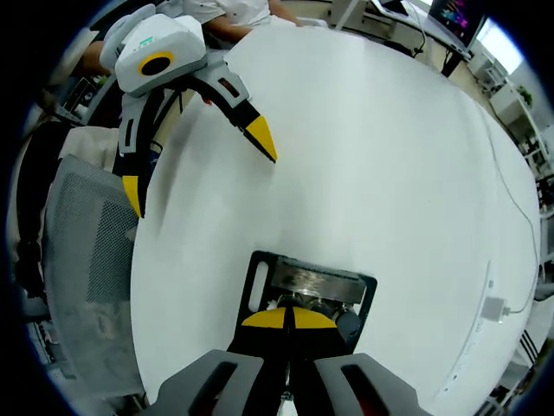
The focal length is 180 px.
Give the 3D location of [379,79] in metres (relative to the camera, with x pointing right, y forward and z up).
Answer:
(0.161, 0.217, 0.245)

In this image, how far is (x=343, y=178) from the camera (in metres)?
0.196

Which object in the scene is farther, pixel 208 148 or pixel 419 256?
pixel 208 148

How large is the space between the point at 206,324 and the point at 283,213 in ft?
0.531

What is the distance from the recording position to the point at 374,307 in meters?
0.175

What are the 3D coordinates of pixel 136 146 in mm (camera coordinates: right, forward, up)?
(-140, 117, 69)

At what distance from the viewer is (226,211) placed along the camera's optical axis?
197 millimetres

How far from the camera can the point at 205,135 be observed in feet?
0.699

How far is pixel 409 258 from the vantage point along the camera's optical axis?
17.9 centimetres

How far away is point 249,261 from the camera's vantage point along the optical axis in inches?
7.22

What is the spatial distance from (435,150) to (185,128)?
37.9 cm

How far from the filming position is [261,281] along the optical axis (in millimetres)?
183

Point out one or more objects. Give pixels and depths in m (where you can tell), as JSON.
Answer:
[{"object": "adapter", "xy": [493, 307]}, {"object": "vise", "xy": [317, 282], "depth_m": 0.140}]

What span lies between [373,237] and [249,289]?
14.4 centimetres

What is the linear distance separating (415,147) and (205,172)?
0.283 meters

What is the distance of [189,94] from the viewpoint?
3.758ft

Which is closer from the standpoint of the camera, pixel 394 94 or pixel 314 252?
pixel 314 252

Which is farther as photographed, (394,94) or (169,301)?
(394,94)
